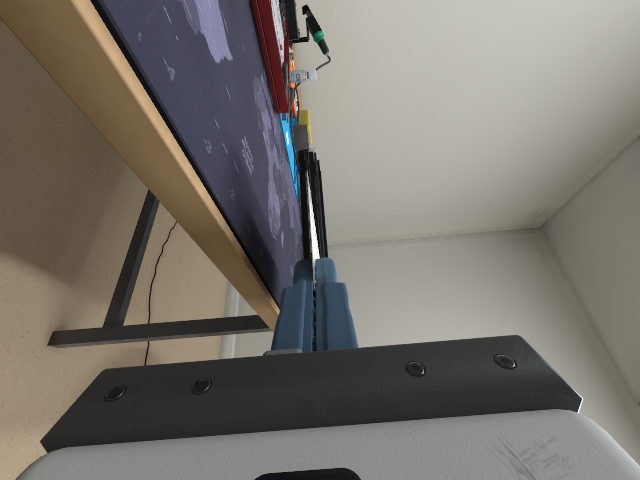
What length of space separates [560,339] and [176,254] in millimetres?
2455

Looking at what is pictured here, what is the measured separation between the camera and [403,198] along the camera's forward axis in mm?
1879

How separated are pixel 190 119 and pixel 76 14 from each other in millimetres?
48

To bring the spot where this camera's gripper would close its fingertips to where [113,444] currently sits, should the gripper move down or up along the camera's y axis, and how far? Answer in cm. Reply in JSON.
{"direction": "down", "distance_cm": 2.1}

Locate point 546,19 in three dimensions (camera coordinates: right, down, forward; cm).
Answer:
(83.1, -80.9, 103.5)

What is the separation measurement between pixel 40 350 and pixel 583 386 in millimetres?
2625

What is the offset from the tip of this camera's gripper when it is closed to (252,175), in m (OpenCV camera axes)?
(-0.048, -0.068, 0.047)

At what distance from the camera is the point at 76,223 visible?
0.915 meters

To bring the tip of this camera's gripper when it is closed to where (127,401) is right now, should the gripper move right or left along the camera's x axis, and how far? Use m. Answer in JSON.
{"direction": "left", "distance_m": 0.042}

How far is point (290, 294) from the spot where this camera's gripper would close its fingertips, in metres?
0.040

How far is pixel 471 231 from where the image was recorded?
2300mm

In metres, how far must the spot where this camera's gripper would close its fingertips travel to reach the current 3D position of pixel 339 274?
2.066

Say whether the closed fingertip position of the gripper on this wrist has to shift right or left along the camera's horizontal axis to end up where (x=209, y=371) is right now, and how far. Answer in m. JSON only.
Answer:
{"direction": "left", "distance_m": 0.025}

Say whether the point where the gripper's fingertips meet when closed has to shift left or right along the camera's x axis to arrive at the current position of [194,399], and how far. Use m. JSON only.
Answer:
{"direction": "left", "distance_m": 0.026}

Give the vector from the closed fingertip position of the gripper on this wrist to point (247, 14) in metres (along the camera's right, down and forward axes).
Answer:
(-0.060, -0.213, 0.079)

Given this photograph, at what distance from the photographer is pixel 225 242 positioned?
6.18 inches

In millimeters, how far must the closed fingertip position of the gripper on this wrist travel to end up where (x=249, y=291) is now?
81

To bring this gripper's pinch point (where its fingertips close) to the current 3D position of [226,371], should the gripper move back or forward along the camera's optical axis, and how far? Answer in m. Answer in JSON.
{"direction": "back", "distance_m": 0.092}

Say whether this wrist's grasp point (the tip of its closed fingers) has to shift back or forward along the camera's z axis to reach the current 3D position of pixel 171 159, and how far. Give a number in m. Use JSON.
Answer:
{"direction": "back", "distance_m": 0.058}

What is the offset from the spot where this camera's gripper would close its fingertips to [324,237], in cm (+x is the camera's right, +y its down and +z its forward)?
(1.2, -2.5, 42.9)
